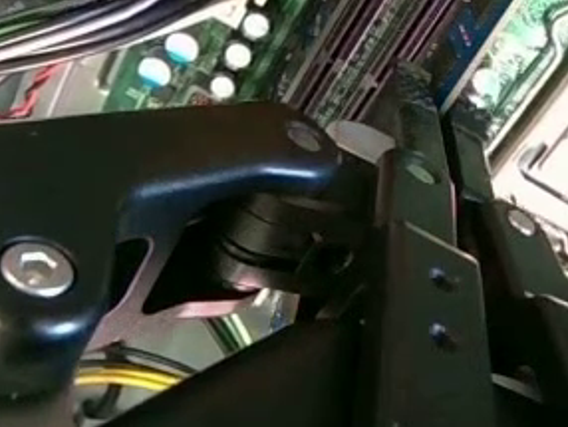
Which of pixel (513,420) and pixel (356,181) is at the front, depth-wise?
It looks like pixel (513,420) is nearer.
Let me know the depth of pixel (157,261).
Around 10 centimeters.
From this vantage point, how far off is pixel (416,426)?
Its depth is about 7 centimeters.
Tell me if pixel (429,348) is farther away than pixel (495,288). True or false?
false
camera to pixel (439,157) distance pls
The camera is 13 centimeters from pixel (439,157).
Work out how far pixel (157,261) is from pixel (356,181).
Around 4 centimeters.
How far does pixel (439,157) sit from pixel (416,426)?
roughly 7 centimeters
